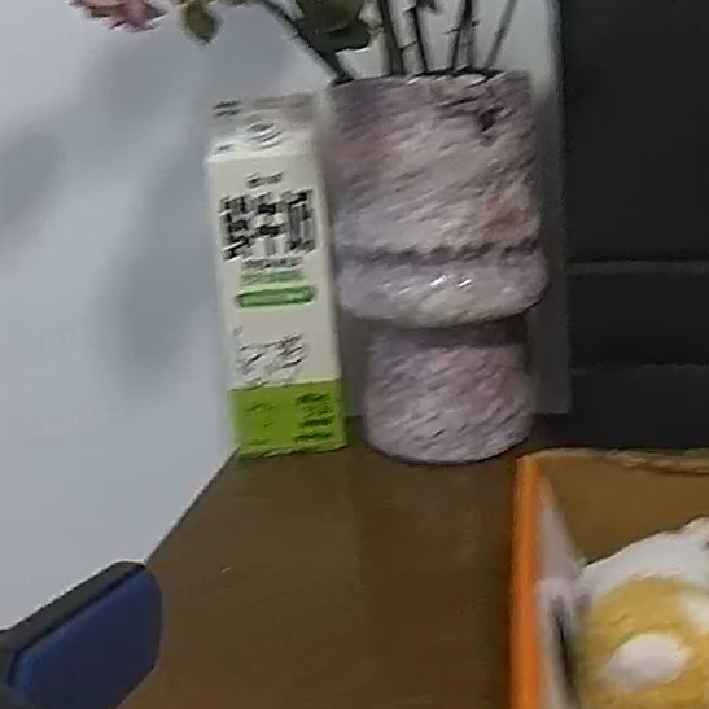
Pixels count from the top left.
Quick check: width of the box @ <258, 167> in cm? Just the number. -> 7.3
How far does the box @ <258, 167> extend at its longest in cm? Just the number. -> 23.4
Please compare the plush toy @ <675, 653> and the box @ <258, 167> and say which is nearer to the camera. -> plush toy
